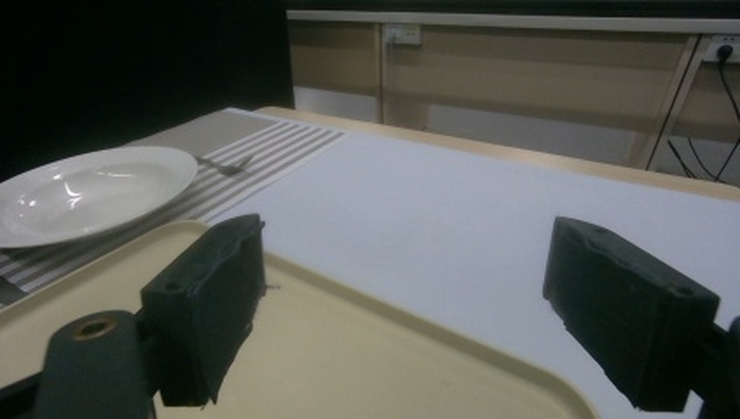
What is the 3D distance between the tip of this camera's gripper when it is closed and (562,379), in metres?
0.17

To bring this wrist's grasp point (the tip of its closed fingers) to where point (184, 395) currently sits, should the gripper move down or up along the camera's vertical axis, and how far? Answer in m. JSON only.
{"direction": "down", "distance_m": 0.026}

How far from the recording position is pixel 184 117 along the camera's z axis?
30.74 inches

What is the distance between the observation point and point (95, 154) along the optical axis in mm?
460

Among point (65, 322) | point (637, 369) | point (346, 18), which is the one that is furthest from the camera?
point (346, 18)

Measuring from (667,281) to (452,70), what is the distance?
1.75 m

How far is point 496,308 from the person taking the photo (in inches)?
11.09

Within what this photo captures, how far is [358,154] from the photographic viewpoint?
0.52m

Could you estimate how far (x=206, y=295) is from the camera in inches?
2.53

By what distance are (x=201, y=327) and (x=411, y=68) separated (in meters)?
1.82

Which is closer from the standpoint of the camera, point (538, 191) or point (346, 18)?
point (538, 191)

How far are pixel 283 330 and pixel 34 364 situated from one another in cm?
16.2

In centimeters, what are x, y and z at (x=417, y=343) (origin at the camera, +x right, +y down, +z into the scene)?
(3.2, 8.9, 25.1)

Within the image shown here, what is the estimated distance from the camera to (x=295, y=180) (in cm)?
46.3

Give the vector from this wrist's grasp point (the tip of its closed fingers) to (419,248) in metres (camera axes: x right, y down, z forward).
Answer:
(0.037, 0.030, 0.233)

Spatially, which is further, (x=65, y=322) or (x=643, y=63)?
(x=643, y=63)

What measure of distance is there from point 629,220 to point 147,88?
77.9 cm

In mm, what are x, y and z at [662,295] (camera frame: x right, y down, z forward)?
(52, 15, 66)

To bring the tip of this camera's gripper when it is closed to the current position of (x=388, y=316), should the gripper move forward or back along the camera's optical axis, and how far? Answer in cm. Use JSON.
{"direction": "forward", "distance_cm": 15.5}

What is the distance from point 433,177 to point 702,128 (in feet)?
4.97

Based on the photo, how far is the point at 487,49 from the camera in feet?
5.17

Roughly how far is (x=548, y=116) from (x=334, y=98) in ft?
3.39

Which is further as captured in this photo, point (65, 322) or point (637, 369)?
point (65, 322)

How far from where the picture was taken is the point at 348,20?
5.734 ft

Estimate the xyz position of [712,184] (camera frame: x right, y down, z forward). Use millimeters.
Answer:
(433, -31, 475)

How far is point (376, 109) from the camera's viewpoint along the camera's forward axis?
6.260 feet

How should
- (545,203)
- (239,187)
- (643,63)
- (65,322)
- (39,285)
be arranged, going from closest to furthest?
(65,322)
(39,285)
(545,203)
(239,187)
(643,63)
